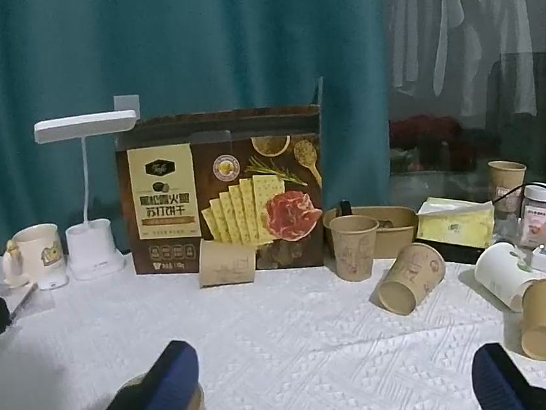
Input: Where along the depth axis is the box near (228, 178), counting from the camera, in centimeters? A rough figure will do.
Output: Close to 58 cm.
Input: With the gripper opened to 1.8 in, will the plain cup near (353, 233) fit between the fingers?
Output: no
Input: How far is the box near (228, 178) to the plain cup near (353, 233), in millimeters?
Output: About 205 mm apart.
